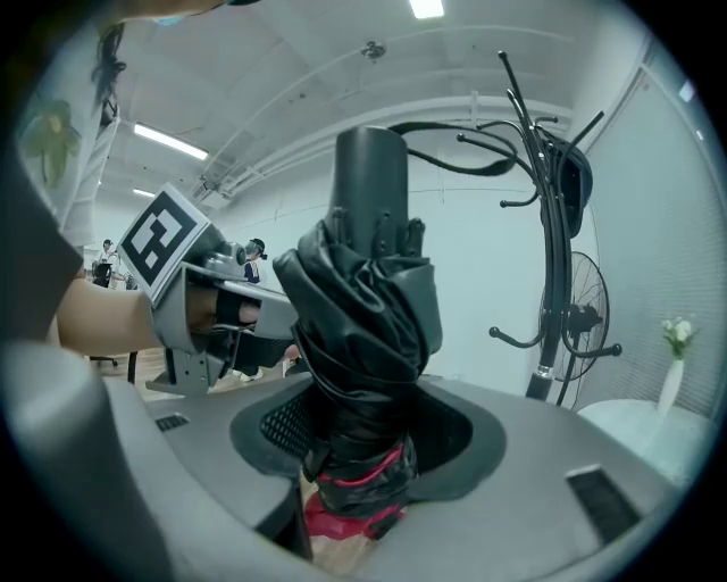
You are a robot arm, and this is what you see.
Pick the nearer of the surface at (490,372) and the surface at (228,346).
surface at (228,346)
Which sits further from the lens, the surface at (276,191) or the folded black umbrella at (370,307)?
surface at (276,191)
distance from camera to the surface at (398,199) in cm? Just the number.
8.3
